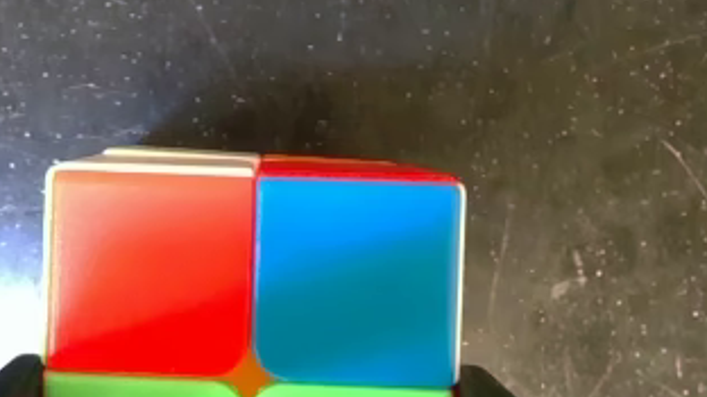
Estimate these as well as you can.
Camera distance of the colour puzzle cube at (252,345)?
Answer:
Roughly 8.5 cm
What's the z-distance of point (506,41) from the camera?
Answer:
Roughly 14.2 cm
What is the distance between the colour puzzle cube at (252,345) and point (506,41), measured point to point?
Answer:
Roughly 8.3 cm
is point (633,91) more distant from the lens than point (370,293)
(yes/no)
Answer:
Yes
Guess how far point (121,150) is from the lens.
Answer:
Roughly 11.4 cm
I want to know how far point (386,389) is from the camera.
Answer:
Roughly 8.7 cm
